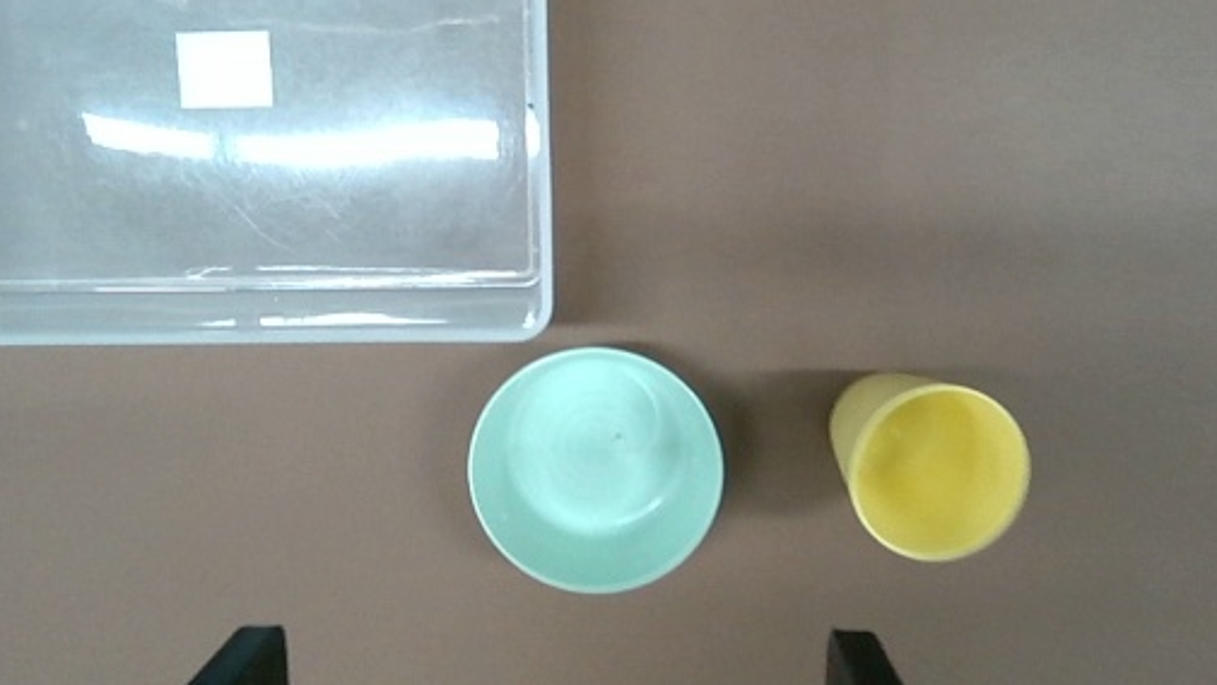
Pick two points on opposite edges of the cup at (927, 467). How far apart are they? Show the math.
True size ≈ 7.8 cm
Endpoints: (839, 467), (1030, 467)
Apparent size = 1030 - 839 = 191 px
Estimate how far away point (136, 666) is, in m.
0.495
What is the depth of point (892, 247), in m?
0.461
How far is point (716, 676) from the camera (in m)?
0.497
